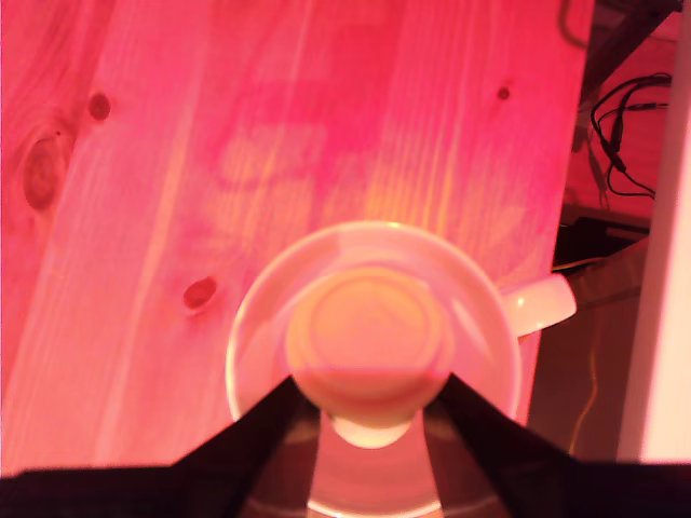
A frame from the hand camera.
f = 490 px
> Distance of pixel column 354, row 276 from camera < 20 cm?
yep
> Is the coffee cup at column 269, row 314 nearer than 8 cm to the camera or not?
nope
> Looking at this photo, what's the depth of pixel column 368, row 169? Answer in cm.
about 22.4 cm
